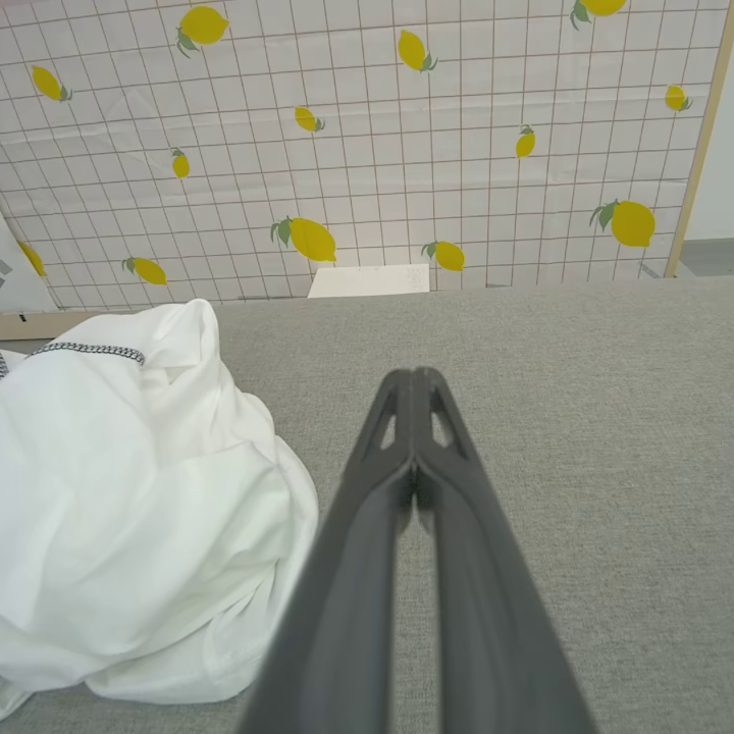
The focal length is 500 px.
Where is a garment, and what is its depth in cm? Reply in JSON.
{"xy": [75, 482], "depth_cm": 20.3}
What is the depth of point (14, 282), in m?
1.02
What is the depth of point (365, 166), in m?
0.86
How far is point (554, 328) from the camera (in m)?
0.38
